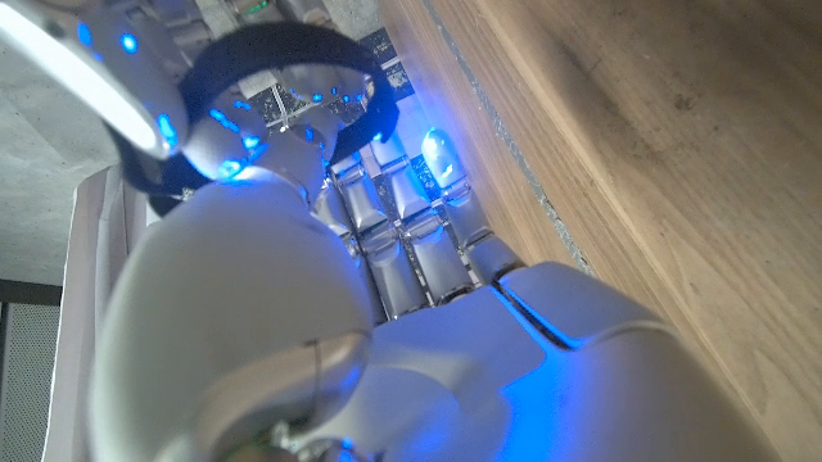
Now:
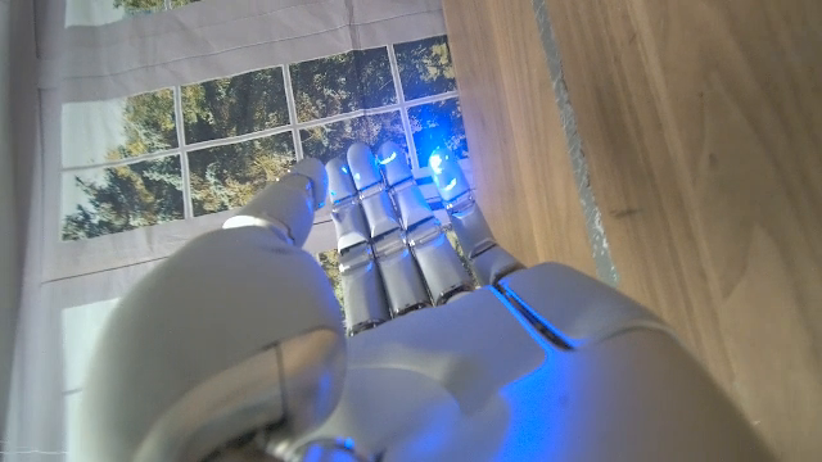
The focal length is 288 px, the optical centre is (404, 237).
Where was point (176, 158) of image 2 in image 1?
hidden
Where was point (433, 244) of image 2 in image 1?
moved
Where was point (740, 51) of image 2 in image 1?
[676, 209]
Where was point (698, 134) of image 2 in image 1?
[672, 263]
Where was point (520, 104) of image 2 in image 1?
[518, 211]
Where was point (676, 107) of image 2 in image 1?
[646, 239]
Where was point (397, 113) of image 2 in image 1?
hidden
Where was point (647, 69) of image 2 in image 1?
[612, 206]
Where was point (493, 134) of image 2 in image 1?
[502, 229]
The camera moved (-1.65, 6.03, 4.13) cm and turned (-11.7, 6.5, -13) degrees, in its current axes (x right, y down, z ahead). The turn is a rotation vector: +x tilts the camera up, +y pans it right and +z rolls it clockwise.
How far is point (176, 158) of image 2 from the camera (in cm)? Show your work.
Same point in image 1: hidden, so can't triangulate
Estimated depth ≈ 50.1 cm
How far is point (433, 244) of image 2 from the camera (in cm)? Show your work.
Same point in image 1: it moved, so can't triangulate
Estimated depth ≈ 12.6 cm
